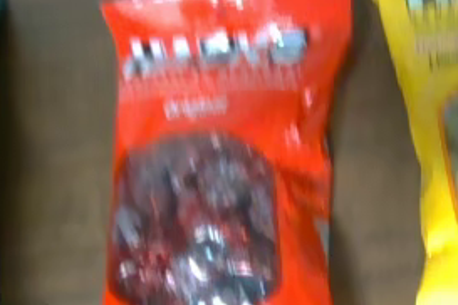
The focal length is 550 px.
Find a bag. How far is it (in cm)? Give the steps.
Location: (229, 42)
Edge pixels: (113, 173), (331, 178)
Apparent size = √((331 - 113)² + (178 - 173)²) = 218 px
Real size ≈ 9.6 cm
Distance from the camera = focal length · real size / apparent size = 550 · 9.6 / 218 = 24.2 cm
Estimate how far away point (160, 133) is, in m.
0.23
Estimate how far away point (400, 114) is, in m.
0.24
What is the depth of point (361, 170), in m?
0.24
